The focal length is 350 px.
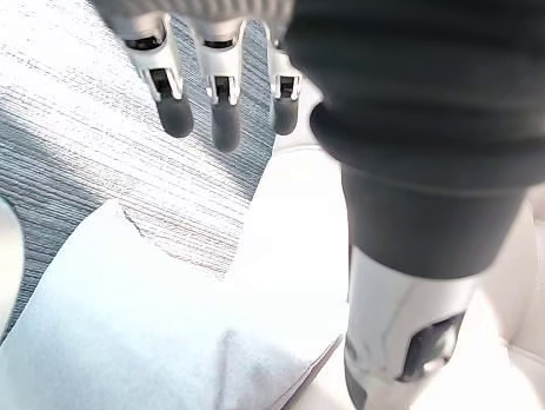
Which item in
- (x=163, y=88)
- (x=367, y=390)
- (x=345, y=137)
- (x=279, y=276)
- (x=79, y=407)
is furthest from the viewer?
(x=279, y=276)

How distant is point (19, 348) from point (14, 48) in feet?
1.269

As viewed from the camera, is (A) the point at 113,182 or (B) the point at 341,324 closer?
(B) the point at 341,324

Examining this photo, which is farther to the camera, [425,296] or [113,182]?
[113,182]

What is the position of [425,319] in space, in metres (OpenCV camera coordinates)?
(0.033, 0.025, 0.077)

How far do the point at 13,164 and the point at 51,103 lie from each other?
0.323 ft

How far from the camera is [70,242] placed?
1.655 feet

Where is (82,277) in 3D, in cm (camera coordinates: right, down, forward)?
(-23.4, 8.9, 44.5)

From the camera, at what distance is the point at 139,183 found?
1.863ft

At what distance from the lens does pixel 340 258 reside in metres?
0.399

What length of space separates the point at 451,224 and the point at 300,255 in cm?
39.3

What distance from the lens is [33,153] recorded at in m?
0.493

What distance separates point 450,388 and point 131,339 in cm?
30.5

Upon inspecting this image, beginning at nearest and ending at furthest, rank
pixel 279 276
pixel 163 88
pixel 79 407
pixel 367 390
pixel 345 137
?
pixel 345 137
pixel 367 390
pixel 163 88
pixel 79 407
pixel 279 276

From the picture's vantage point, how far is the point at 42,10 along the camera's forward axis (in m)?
0.507

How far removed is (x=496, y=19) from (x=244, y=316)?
0.326 meters

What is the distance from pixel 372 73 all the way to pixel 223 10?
38 mm

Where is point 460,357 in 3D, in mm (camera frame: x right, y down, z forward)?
(178, 144, 332)

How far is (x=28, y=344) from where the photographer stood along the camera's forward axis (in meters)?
0.421

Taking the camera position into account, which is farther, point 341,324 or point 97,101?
point 97,101

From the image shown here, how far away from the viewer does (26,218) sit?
48.3 cm

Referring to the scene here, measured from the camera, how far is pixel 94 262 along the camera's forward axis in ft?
1.503

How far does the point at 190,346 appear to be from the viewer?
32.8 centimetres
